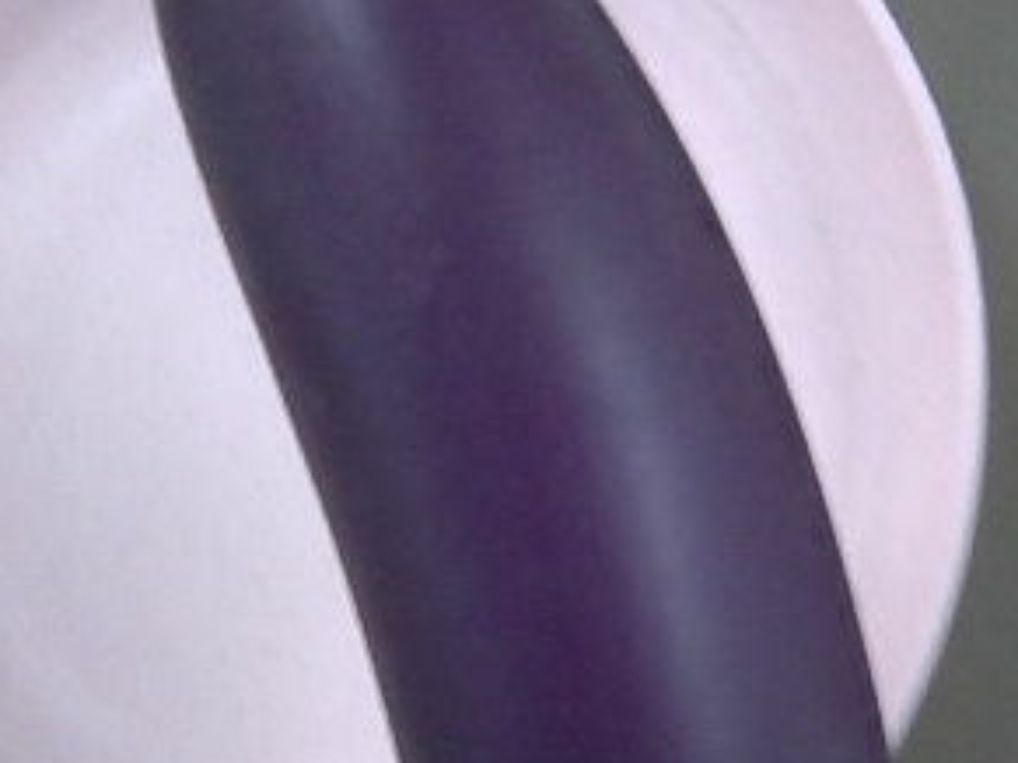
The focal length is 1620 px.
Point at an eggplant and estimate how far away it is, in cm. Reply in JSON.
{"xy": [488, 274], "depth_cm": 10.7}
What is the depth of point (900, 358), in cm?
23.2
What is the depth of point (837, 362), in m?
0.241
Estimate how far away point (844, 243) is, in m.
0.239
